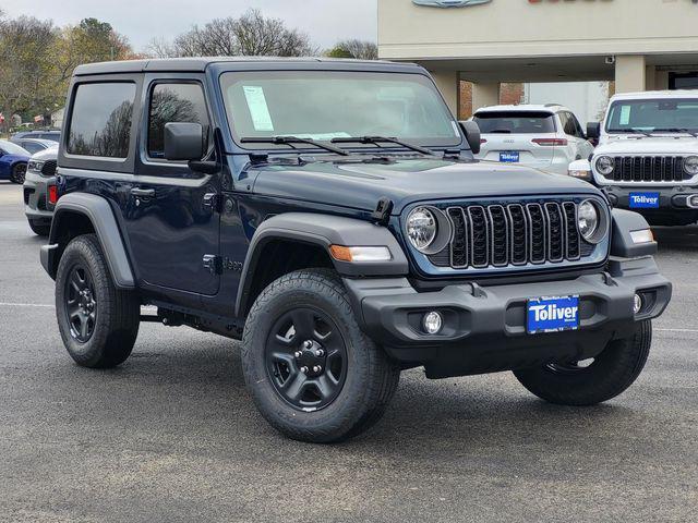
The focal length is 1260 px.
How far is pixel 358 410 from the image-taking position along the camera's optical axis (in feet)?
18.3

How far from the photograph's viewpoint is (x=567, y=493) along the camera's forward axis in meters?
5.14

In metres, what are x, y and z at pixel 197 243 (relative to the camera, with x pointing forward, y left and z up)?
(6.71, 0.81, 0.10)

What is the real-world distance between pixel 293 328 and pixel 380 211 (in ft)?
2.51

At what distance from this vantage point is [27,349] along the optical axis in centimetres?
861

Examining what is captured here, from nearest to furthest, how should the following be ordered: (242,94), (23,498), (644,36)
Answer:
(23,498) < (242,94) < (644,36)

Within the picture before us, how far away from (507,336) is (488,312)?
0.16 metres

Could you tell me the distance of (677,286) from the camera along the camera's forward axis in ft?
39.5

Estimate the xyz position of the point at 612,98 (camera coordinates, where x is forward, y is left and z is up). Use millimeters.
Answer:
(16812, -3527, 2184)

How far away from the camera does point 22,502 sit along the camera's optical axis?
505 cm

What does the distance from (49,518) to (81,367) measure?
3152mm

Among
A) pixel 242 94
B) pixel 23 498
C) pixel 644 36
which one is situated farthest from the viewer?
pixel 644 36

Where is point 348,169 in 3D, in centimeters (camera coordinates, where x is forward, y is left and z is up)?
(627, 0, 46)

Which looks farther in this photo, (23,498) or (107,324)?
(107,324)

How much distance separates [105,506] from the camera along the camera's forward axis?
5.01 m

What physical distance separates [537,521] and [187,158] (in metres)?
2.76

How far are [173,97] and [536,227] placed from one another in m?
2.38

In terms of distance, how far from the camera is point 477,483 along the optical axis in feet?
17.4

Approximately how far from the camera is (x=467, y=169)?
244 inches

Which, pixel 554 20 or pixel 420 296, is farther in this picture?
pixel 554 20

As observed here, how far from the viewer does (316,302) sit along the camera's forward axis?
5707 mm

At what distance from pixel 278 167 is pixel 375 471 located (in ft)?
5.73

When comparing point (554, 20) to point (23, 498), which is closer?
point (23, 498)
